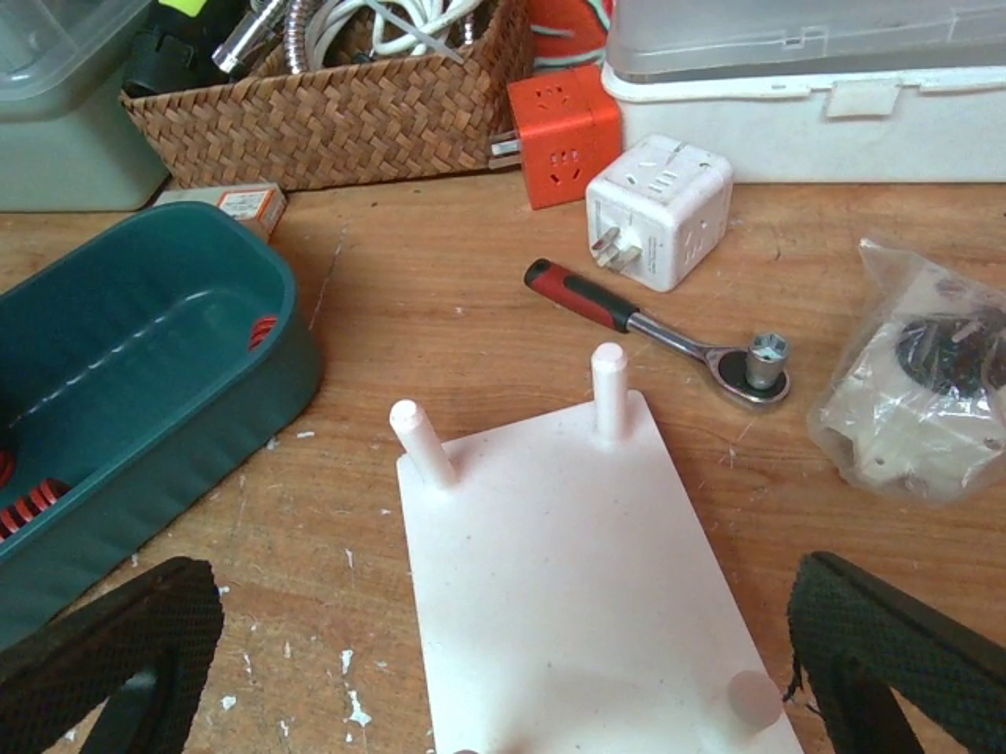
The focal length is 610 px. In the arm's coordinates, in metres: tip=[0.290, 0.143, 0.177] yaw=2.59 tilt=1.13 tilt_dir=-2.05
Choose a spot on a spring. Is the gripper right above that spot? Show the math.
Spring: at (47, 487)
Going straight down, the gripper lands at: (571, 726)
Error right in the image ≈ -0.243 m
Error up in the image ≈ 0.099 m
Image right, in the arm's axes = (cos(yaw), sin(yaw)) = (cos(2.59), sin(2.59)) = (-0.852, 0.524)
Image up, in the arm's axes = (-sin(yaw), cos(yaw)) = (-0.524, -0.852)
Move = error right × image right + error up × image up = -0.243 × (-0.852, 0.524) + 0.099 × (-0.524, -0.852) = (0.155, -0.212) m
New position = tip + move = (0.290, 0.143) + (0.155, -0.212) = (0.445, -0.069) m
Length of the move = √(0.155² + (-0.212)²) = 0.263 m
Lined up (within 0.02 m)? 0.263 ≥ 0.02, so no
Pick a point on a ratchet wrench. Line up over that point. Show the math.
Ratchet wrench: at (752, 373)
Going straight down, the gripper lands at: (571, 726)
Error right in the image ≈ 0.090 m
Error up in the image ≈ 0.136 m
Image right, in the arm's axes = (cos(yaw), sin(yaw)) = (cos(2.59), sin(2.59)) = (-0.852, 0.524)
Image up, in the arm's axes = (-sin(yaw), cos(yaw)) = (-0.524, -0.852)
Move = error right × image right + error up × image up = 0.090 × (-0.852, 0.524) + 0.136 × (-0.524, -0.852) = (-0.148, -0.069) m
New position = tip + move = (0.290, 0.143) + (-0.148, -0.069) = (0.142, 0.074) m
Length of the move = √((-0.148)² + (-0.069)²) = 0.163 m
Lined up before the move (within 0.02 m)? 0.163 ≥ 0.02, so no
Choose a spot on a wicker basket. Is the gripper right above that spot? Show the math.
Wicker basket: at (417, 117)
Going straight down, the gripper lands at: (571, 726)
Error right in the image ≈ -0.073 m
Error up in the image ≈ 0.330 m
Image right, in the arm's axes = (cos(yaw), sin(yaw)) = (cos(2.59), sin(2.59)) = (-0.852, 0.524)
Image up, in the arm's axes = (-sin(yaw), cos(yaw)) = (-0.524, -0.852)
Move = error right × image right + error up × image up = -0.073 × (-0.852, 0.524) + 0.330 × (-0.524, -0.852) = (-0.111, -0.319) m
New position = tip + move = (0.290, 0.143) + (-0.111, -0.319) = (0.179, -0.176) m
Length of the move = √((-0.111)² + (-0.319)²) = 0.338 m
Lined up (within 0.02 m)? 0.338 ≥ 0.02, so no
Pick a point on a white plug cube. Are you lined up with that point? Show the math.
White plug cube: at (657, 203)
Going straight down, the gripper lands at: (571, 726)
Error right in the image ≈ 0.059 m
Error up in the image ≈ 0.217 m
Image right, in the arm's axes = (cos(yaw), sin(yaw)) = (cos(2.59), sin(2.59)) = (-0.852, 0.524)
Image up, in the arm's axes = (-sin(yaw), cos(yaw)) = (-0.524, -0.852)
Move = error right × image right + error up × image up = 0.059 × (-0.852, 0.524) + 0.217 × (-0.524, -0.852) = (-0.164, -0.154) m
New position = tip + move = (0.290, 0.143) + (-0.164, -0.154) = (0.126, -0.011) m
Length of the move = √((-0.164)² + (-0.154)²) = 0.225 m
Lined up (within 0.02 m)? 0.225 ≥ 0.02, so no
